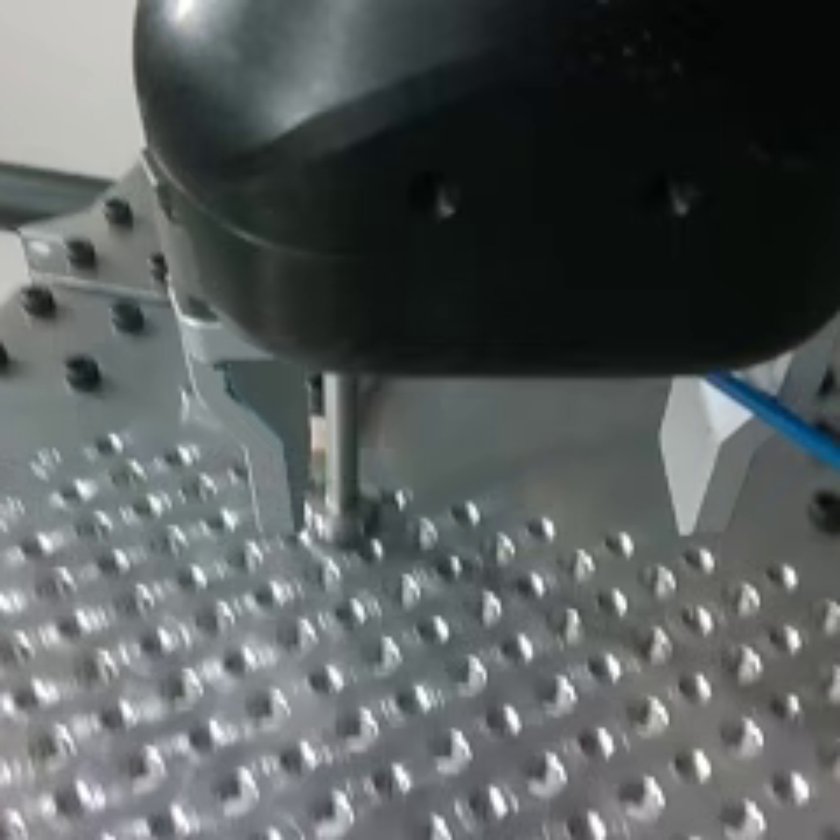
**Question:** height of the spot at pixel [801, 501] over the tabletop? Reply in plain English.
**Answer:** Measured up from the tabletop, the spot at pixel [801, 501] is at 0.0in.

